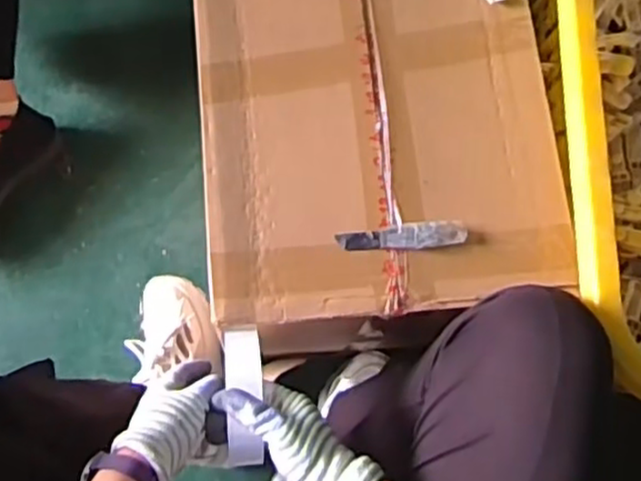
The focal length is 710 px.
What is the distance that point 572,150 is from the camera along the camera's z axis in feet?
2.282

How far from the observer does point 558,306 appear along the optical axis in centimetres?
60.2

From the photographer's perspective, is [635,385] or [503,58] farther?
[503,58]

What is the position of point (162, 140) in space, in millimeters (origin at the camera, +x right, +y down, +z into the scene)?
(-246, -155, 1091)

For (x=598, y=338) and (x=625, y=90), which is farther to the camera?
(x=625, y=90)

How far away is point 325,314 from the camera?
2.245 feet

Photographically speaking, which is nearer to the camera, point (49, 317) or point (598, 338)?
point (598, 338)

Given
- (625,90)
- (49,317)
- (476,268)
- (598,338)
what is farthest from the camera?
(49,317)

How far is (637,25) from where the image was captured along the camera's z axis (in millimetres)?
847

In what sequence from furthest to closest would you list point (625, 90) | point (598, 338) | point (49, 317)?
point (49, 317), point (625, 90), point (598, 338)

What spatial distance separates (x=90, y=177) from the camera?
3.496ft

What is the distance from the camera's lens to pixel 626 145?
859 mm

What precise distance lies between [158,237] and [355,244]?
0.449m

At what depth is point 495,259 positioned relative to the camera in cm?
71.6

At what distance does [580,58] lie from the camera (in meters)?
0.709

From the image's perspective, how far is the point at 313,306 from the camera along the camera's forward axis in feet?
2.249

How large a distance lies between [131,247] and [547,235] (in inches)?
23.70

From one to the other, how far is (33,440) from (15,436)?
0.091 ft

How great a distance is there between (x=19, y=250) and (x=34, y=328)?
4.59 inches

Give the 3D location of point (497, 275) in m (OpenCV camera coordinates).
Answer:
(0.173, 0.034, 0.711)

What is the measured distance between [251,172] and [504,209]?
256 mm

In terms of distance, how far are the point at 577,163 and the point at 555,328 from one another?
0.180m

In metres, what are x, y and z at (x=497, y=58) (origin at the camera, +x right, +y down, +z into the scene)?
(0.188, -0.194, 0.772)
